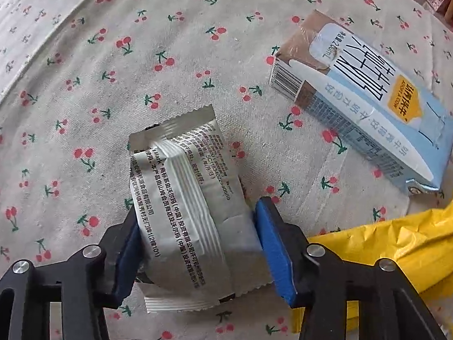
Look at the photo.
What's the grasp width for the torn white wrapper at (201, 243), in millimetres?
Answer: ~45 mm
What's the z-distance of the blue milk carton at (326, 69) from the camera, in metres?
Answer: ~0.110 m
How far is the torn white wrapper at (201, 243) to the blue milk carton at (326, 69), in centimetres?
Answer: ~9.8 cm
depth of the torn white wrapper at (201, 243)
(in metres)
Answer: ~0.093 m
